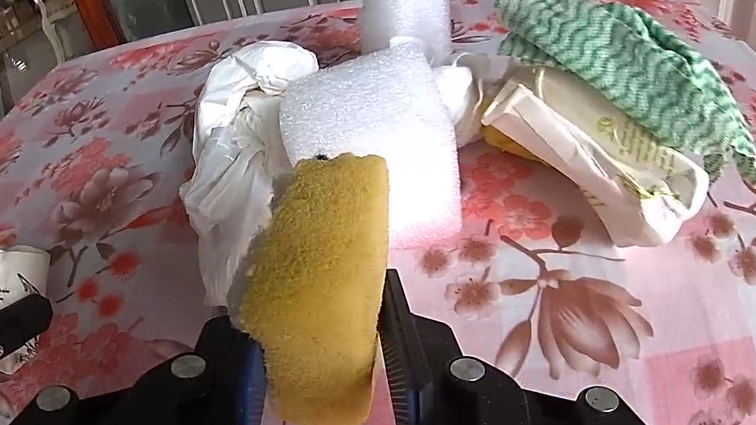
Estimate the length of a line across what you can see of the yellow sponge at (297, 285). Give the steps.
Physical size ≈ 2.8 cm
Endpoints: (249, 280), (382, 295)
Size in the image = √((382 − 249)² + (295 − 280)²) = 134 px
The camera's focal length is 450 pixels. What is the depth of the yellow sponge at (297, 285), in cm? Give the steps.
Distance = focal length × physical size / size in the image = 450 × 2.8 / 134 = 9.4 cm
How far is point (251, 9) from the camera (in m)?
1.075
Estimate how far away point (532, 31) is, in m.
0.170
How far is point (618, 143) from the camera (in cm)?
14.5
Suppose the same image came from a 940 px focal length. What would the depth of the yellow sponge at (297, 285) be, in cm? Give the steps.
Distance = focal length × physical size / size in the image = 940 × 2.8 / 134 = 19.6 cm
